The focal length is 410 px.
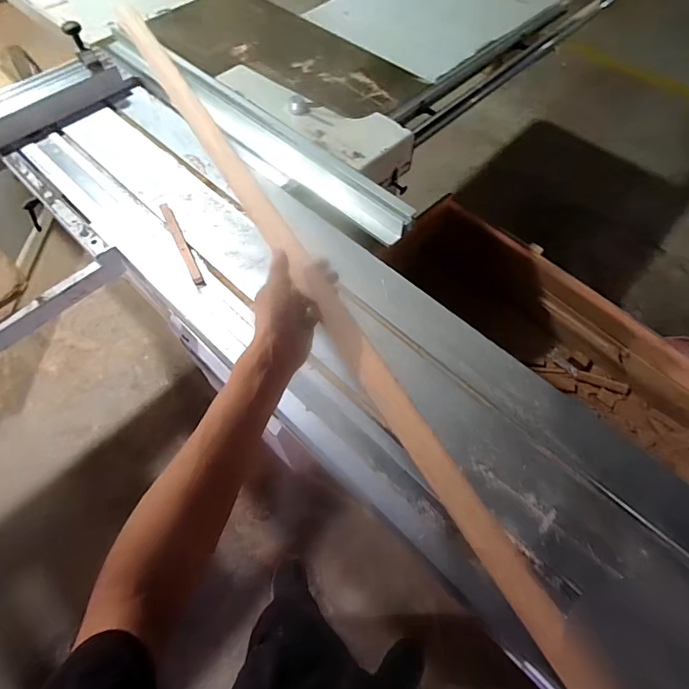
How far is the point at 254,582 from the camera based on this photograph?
1417mm

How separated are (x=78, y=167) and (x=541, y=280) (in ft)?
5.099

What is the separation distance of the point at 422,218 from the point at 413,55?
70.8 cm

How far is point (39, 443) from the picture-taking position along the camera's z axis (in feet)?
5.100

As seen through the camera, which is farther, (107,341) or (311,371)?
(107,341)

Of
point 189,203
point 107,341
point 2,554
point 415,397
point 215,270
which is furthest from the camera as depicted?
point 107,341

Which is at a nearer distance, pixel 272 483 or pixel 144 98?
pixel 144 98

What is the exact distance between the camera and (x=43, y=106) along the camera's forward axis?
1142 mm

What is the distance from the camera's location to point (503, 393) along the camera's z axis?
76.8cm

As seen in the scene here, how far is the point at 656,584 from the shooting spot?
623 millimetres

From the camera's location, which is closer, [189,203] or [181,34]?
[189,203]

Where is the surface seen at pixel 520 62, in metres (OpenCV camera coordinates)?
(0.635, -1.017, 1.488)

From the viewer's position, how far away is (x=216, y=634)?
1304 millimetres

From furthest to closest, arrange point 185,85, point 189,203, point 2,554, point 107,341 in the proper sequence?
1. point 107,341
2. point 2,554
3. point 185,85
4. point 189,203

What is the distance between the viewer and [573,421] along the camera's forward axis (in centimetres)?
72.5

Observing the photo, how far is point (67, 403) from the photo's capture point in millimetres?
1656

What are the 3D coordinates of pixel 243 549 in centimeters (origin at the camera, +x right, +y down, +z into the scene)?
(-35.7, 72.2, 145.4)

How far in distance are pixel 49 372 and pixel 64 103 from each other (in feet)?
3.526

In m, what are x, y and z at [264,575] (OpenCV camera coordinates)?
(-0.277, 0.797, 1.424)

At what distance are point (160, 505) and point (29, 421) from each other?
1688 mm

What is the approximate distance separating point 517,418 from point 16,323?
3.485 feet

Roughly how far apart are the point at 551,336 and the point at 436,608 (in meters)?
1.092

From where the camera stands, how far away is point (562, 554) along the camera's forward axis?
2.095ft
